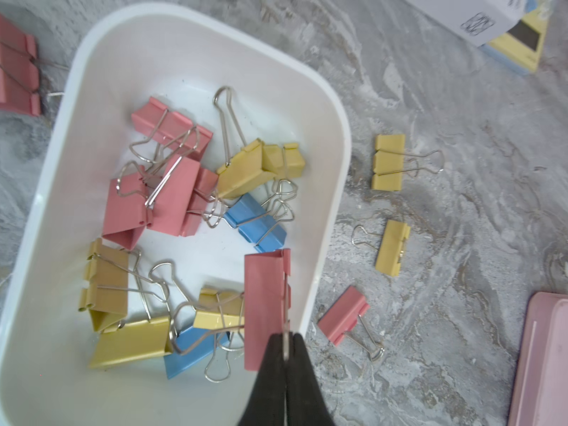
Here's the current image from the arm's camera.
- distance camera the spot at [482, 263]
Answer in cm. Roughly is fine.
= 29
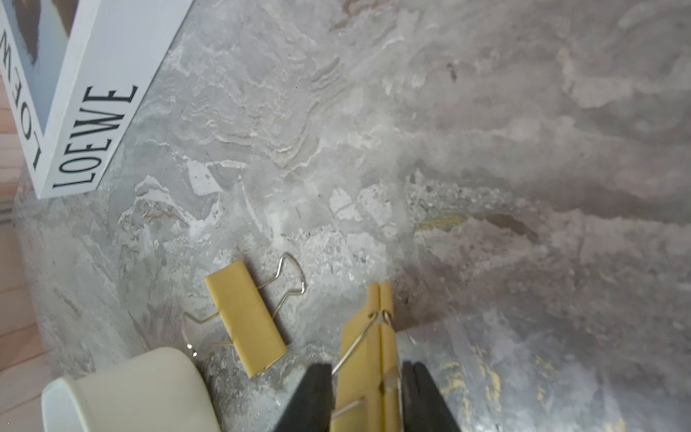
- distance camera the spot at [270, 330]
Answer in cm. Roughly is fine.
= 18
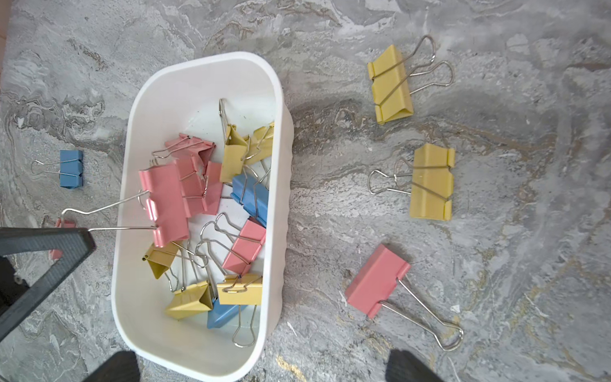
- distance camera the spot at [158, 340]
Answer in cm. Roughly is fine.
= 23
